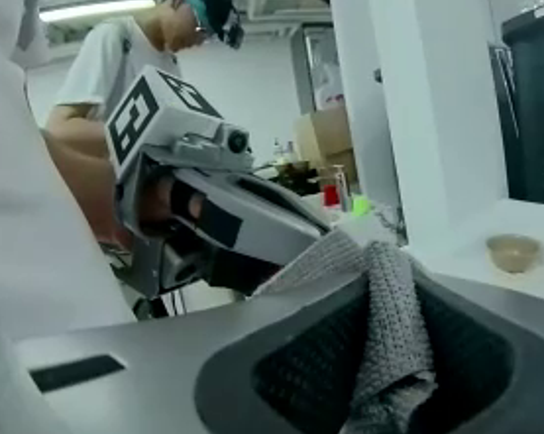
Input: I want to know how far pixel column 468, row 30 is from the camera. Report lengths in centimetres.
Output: about 51.6 cm
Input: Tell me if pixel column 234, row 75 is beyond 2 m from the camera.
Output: yes
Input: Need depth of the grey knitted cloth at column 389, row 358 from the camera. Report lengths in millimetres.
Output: about 87 mm
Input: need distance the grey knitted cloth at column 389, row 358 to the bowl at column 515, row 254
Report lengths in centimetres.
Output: about 58.9 cm
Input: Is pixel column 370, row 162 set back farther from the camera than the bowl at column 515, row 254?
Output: yes
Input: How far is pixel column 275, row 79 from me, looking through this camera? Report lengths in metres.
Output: about 3.429 m
